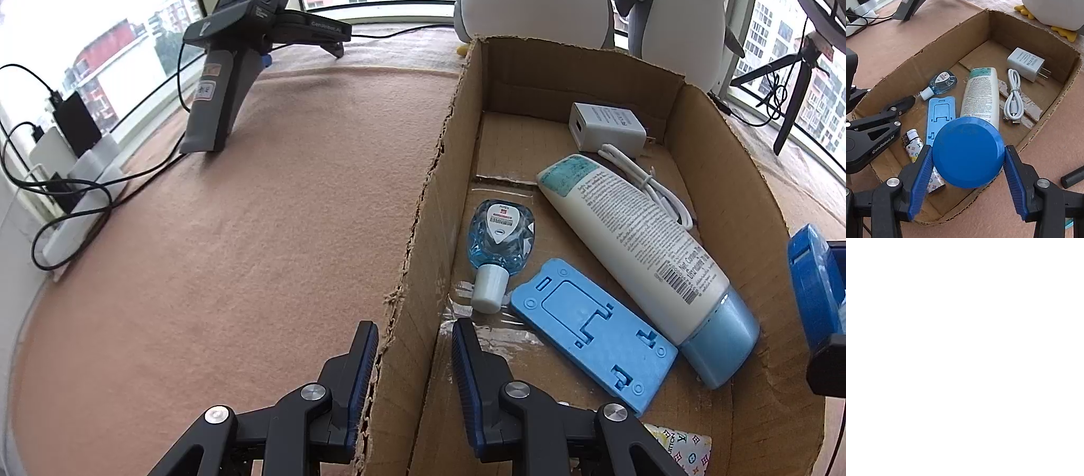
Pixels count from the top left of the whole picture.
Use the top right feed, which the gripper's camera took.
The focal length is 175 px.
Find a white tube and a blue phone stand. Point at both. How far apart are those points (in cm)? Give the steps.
White tube: at (982, 94), depth: about 20.8 cm
Blue phone stand: at (940, 117), depth: about 22.2 cm
Difference across the image: about 6.0 cm
Depth difference = 22.2 - 20.8 = 1.4 cm
Straight-line distance = sqrt(difference across the image^2 + depth difference^2) = sqrt(6.0^2 + 1.4^2) = 6.2 cm
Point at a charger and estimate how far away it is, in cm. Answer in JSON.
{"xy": [1026, 64], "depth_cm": 22.6}
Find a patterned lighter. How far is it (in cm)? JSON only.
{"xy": [914, 144], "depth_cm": 20.1}
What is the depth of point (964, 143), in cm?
11.0
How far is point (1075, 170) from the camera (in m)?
0.17
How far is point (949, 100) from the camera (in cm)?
23.7
